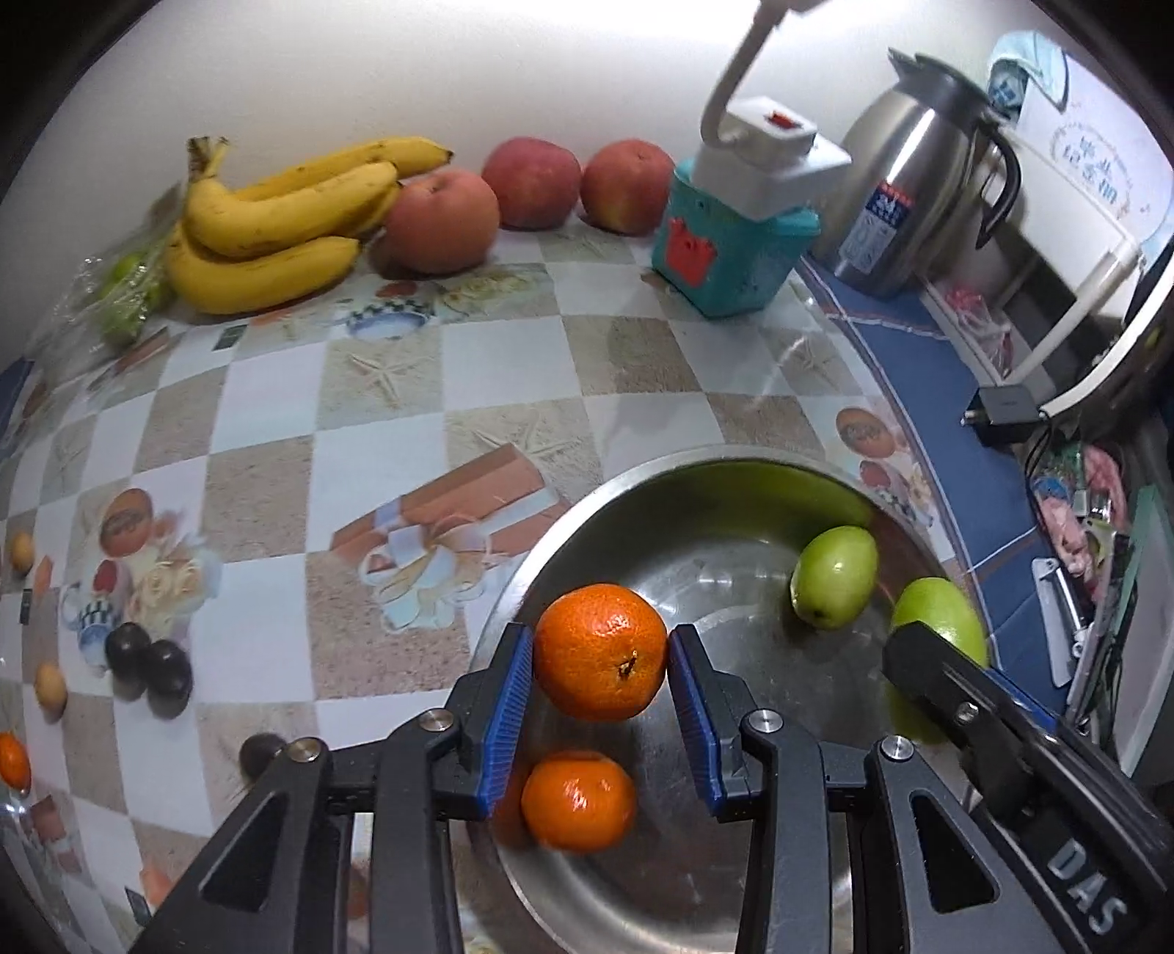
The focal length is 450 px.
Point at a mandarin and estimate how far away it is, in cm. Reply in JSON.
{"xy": [601, 643], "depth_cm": 11.2}
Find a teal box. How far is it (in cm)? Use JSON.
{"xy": [727, 263], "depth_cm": 22.6}
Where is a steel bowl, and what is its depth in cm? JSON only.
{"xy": [706, 531], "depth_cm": 19.1}
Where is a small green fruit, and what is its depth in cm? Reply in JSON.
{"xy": [833, 577], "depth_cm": 16.3}
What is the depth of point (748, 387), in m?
0.24
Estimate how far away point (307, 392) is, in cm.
19.3
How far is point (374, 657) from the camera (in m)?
0.15
